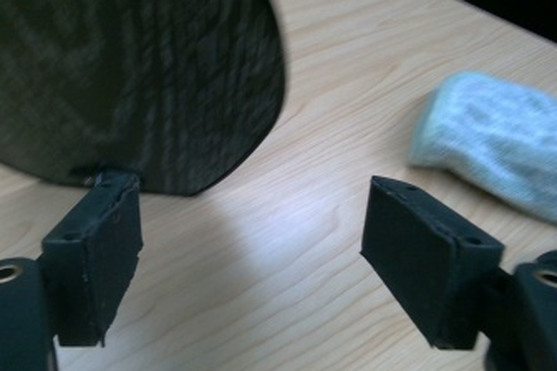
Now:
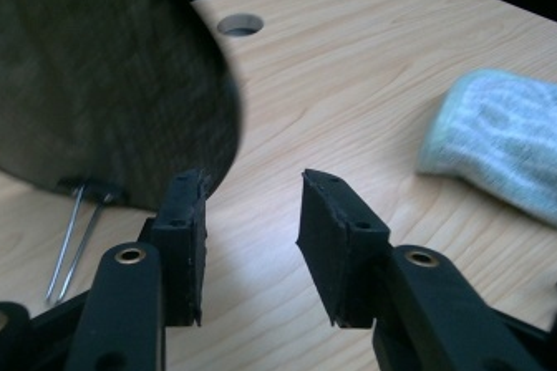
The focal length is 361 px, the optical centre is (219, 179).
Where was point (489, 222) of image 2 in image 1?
[474, 210]
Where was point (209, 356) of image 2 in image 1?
[227, 335]
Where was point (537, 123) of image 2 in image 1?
[516, 121]
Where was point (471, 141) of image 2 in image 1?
[459, 137]
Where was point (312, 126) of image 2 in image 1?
[310, 121]
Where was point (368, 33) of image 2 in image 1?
[358, 34]
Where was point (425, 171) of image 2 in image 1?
[416, 164]
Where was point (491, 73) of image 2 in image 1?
[473, 75]
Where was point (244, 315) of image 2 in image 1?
[258, 296]
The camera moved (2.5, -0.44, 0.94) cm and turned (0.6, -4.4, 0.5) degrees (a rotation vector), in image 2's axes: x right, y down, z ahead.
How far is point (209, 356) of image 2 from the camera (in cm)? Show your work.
Same point in image 1: (227, 335)
Lens distortion: small
Without the rotation = (227, 335) rotated by (-0.6, 4.4, -0.5) degrees = (256, 340)
Disparity in x = 256 - 209 = 47 px
Pixels from centre = 256 - 219 = 37 px
Depth = (focal length · move right - pixels from centre · move ahead) / disparity = (361 · 2.5 - 37 · 0.94) / 47 = (902.5 - 34.78) / 47 = 867.72 / 47 = 18.5 cm
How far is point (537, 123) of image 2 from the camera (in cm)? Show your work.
Same point in image 1: (516, 121)
Lens distortion: small
Without the rotation = (516, 121) rotated by (-0.6, 4.4, -0.5) degrees = (565, 118)
Disparity in x = 565 - 537 = 28 px
Pixels from centre = 565 - 219 = 346 px
Depth = (focal length · move right - pixels from centre · move ahead) / disparity = (361 · 2.5 - 346 · 0.94) / 28 = (902.5 - 325.24) / 28 = 577.26 / 28 = 20.6 cm
